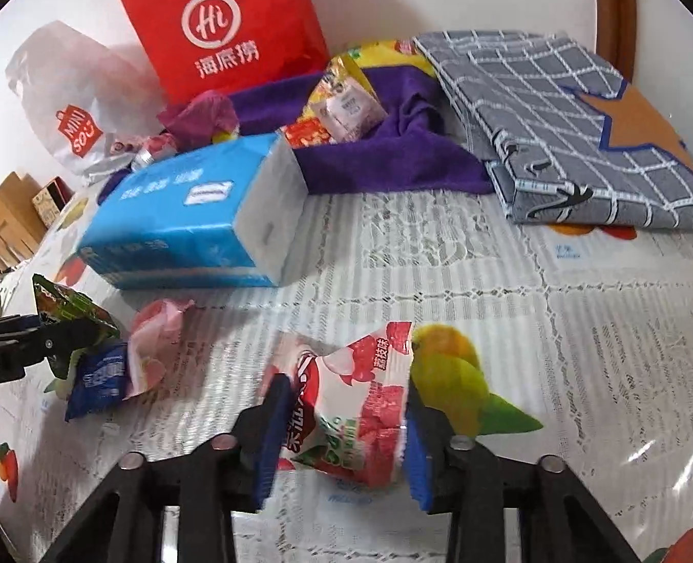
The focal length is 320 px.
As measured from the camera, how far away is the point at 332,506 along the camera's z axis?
100mm

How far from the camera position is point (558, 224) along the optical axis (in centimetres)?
16.5

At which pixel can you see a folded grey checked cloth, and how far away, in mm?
[566, 117], 208 mm

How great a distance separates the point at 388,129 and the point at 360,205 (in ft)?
0.303

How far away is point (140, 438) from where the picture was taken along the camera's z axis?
5.06 inches

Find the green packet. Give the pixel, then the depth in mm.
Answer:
(75, 312), 142 mm

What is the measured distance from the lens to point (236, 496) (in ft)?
0.193

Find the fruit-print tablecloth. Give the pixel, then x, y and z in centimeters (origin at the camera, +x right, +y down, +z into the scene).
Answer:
(592, 342), at (12.2, 2.8, 11.9)

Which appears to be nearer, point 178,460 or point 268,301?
point 178,460

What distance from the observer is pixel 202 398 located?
5.56 inches

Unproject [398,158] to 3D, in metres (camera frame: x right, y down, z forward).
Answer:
(0.033, -0.079, 0.191)

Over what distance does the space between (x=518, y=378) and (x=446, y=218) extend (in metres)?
0.104

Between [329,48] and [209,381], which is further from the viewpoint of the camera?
[329,48]

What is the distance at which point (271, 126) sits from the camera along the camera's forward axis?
1.032 feet

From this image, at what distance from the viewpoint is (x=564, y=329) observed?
127 mm

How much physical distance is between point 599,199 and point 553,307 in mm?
78

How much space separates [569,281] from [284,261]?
0.164 meters

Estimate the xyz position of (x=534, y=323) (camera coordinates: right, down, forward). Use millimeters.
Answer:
(92, 19, 133)

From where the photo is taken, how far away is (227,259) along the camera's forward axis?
15.4 centimetres

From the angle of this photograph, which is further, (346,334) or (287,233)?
(287,233)
